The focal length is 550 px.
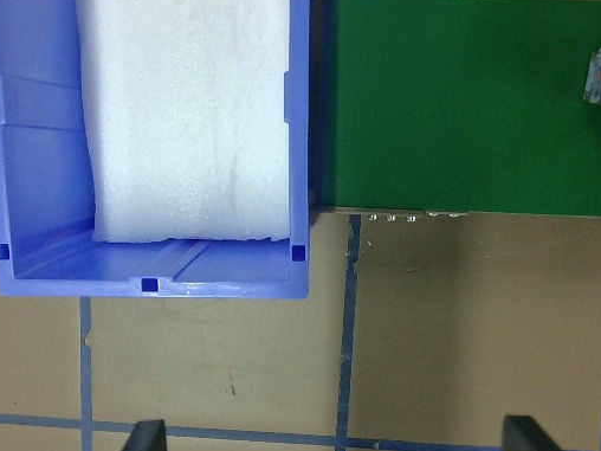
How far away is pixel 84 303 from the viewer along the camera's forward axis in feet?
1.622

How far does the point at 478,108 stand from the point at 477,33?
50mm

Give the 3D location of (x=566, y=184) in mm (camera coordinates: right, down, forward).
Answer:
(189, -29, 396)

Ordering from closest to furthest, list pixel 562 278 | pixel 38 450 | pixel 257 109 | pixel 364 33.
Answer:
pixel 364 33, pixel 257 109, pixel 562 278, pixel 38 450

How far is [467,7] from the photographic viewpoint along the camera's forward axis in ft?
1.250

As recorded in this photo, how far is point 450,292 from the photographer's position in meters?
0.483

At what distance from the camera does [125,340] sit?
1.635ft

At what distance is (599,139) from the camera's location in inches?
15.44

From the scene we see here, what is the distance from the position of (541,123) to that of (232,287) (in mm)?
244

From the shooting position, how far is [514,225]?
0.473 metres

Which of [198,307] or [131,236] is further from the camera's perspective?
[198,307]

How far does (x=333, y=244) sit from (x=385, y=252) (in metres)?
0.046

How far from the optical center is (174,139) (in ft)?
1.444

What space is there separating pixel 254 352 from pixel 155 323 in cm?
9.4

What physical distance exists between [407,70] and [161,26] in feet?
0.635

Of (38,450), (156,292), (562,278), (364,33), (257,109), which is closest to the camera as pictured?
(156,292)

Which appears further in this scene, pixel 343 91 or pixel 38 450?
pixel 38 450

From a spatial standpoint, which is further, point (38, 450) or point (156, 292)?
point (38, 450)

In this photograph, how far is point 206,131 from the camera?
0.438 m

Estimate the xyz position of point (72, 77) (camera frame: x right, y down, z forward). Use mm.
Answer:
(-179, -116, 429)

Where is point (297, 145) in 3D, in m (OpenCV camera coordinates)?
(-0.002, -0.049, 0.334)

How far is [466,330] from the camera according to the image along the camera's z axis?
48.8 centimetres

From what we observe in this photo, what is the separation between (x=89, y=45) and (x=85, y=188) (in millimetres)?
114
